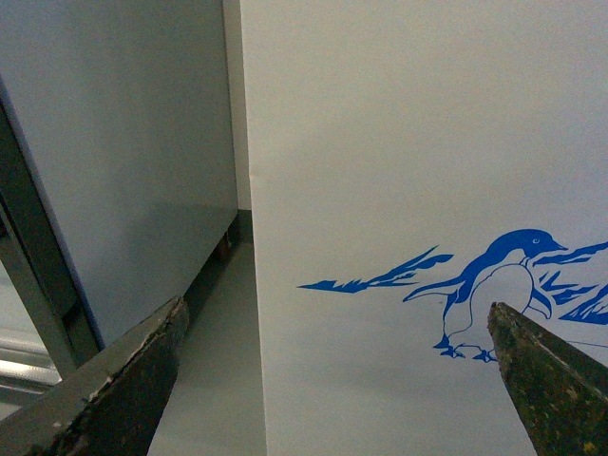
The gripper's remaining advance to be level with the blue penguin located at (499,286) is 0.147 m.
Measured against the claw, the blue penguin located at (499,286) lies right.
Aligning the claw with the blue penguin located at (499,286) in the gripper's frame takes 0.138 m to the right and 0.106 m down.
